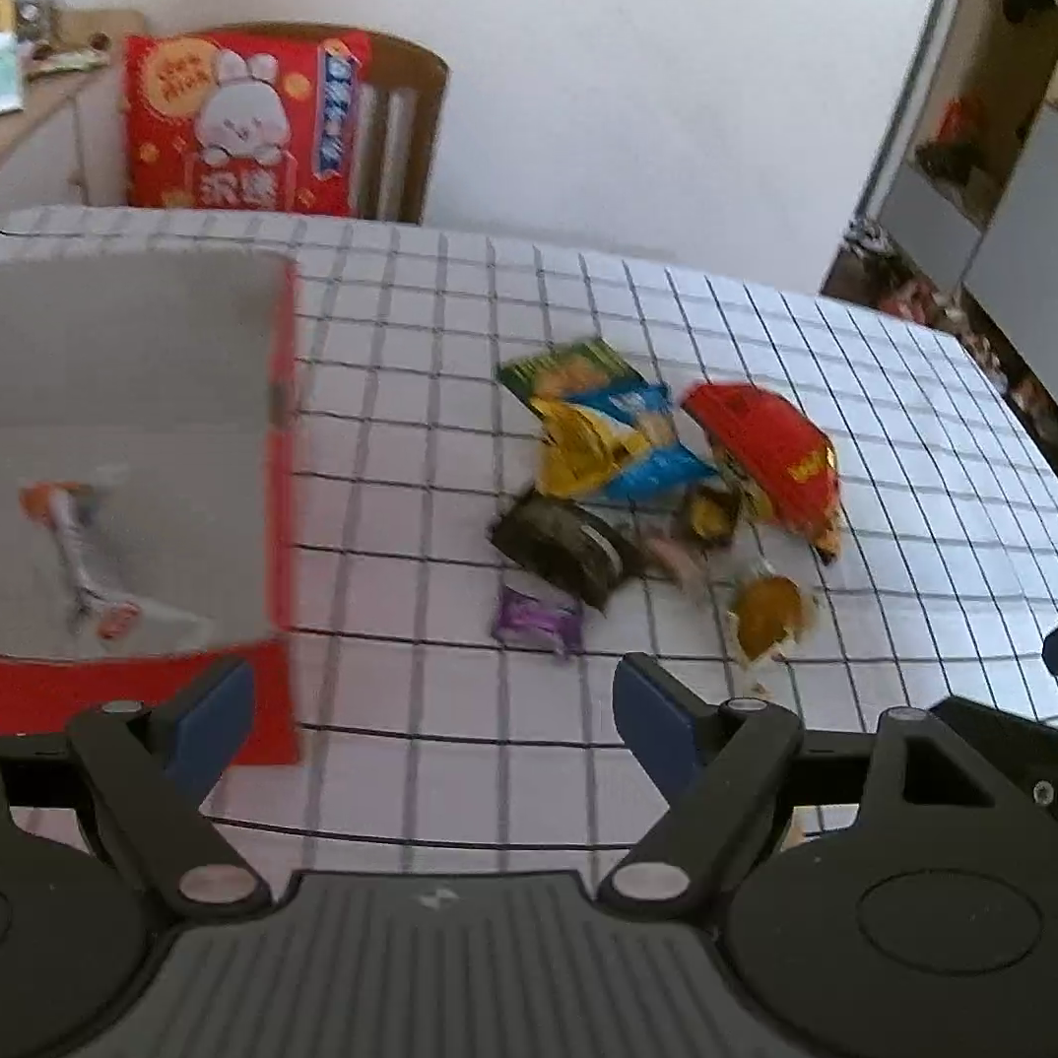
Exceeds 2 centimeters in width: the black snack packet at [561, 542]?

Yes.

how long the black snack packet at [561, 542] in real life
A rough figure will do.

7 centimeters.

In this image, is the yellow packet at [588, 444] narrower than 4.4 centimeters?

No.

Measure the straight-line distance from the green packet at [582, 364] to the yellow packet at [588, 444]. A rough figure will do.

10 centimeters.

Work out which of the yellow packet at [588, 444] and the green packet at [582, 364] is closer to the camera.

The yellow packet.

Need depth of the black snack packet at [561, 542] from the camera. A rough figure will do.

34 centimeters.

